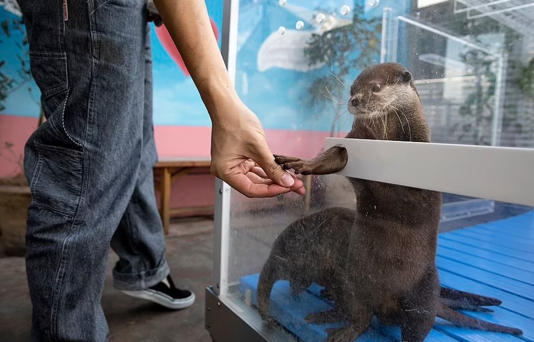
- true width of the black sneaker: 0.10 m
